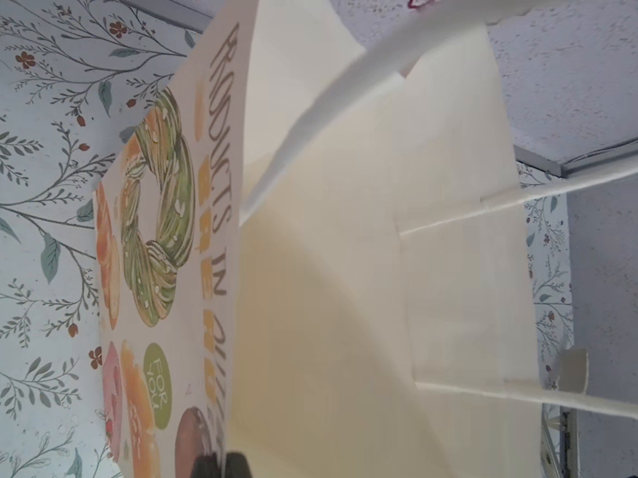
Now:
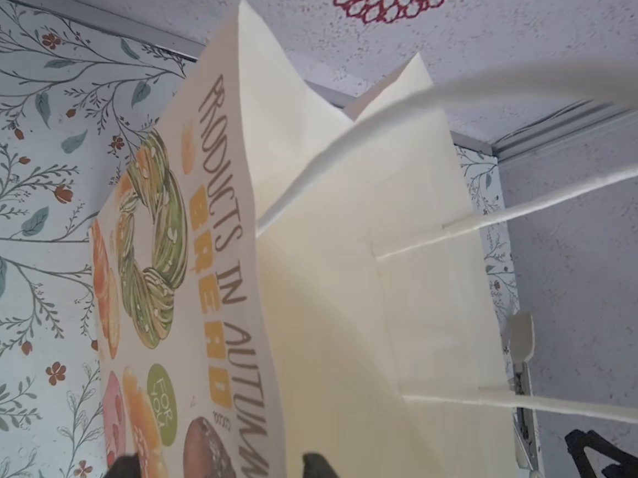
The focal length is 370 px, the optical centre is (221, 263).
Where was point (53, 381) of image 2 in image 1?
[95, 365]
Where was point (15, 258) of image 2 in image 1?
[68, 242]
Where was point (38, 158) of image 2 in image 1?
[97, 146]
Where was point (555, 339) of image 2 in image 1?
[610, 380]
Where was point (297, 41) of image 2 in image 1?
[363, 42]
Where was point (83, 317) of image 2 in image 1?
hidden
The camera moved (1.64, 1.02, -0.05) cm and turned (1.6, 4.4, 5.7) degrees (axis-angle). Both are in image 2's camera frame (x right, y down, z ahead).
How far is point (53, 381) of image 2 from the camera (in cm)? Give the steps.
Match in image 1: (95, 365)
Lens distortion: small, but non-square pixels can throw off triangulation
Depth by eye ≈ 31.5 cm
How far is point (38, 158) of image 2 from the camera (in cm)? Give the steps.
Match in image 1: (97, 146)
Lens distortion: small, but non-square pixels can throw off triangulation
Depth by eye ≈ 34.0 cm
